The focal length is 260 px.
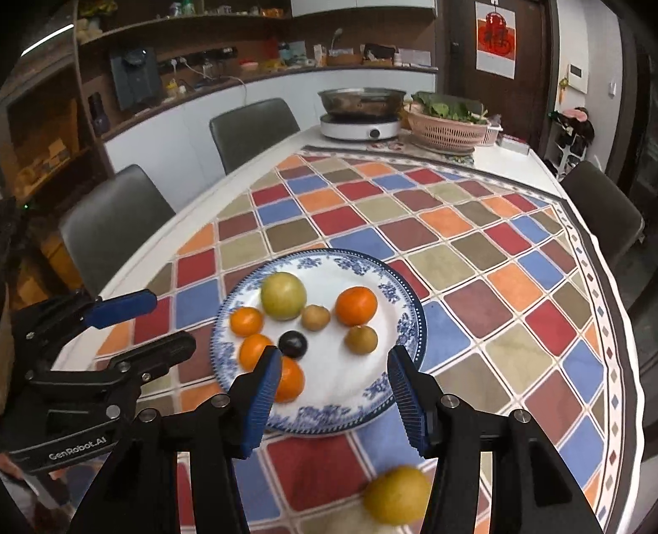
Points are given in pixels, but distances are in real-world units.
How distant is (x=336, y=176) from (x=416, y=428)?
1.669 feet

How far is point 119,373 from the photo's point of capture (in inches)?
3.21

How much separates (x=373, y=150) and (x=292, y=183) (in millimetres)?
261

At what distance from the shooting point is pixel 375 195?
1.464 ft

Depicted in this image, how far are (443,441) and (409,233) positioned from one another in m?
0.33

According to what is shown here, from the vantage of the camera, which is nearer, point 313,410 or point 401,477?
point 401,477

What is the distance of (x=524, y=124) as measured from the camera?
1.45 m

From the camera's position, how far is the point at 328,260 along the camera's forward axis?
1.044ft

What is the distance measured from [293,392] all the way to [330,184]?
397mm

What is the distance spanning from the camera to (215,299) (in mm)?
302

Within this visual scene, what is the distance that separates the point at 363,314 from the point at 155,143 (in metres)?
1.04

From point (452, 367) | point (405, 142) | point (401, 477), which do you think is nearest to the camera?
point (401, 477)

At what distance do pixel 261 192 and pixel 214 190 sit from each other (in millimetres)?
139

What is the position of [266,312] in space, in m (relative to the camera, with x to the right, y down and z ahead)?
(-0.064, 0.045, 0.255)

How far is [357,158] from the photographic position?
58.8cm

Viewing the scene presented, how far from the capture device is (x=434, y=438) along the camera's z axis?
59mm

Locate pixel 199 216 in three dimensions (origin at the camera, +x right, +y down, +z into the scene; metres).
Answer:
(-0.256, -0.103, 0.461)

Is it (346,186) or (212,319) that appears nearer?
(212,319)

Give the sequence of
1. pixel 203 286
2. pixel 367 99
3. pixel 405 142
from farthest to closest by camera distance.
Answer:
pixel 405 142
pixel 367 99
pixel 203 286

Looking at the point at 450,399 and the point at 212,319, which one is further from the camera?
the point at 212,319

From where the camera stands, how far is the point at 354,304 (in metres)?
0.24

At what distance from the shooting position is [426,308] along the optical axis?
10.48 inches

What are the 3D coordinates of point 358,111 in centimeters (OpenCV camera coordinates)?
(7.8, -42.7, 61.4)
